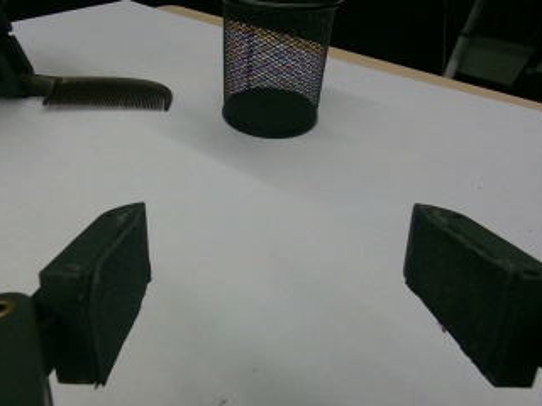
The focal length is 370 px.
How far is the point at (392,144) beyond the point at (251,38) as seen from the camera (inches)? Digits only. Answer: 2.2
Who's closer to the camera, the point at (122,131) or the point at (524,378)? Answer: point at (524,378)
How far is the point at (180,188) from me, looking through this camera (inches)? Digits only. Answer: 9.4
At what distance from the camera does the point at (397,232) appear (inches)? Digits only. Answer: 8.9
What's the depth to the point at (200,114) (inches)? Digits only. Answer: 12.4
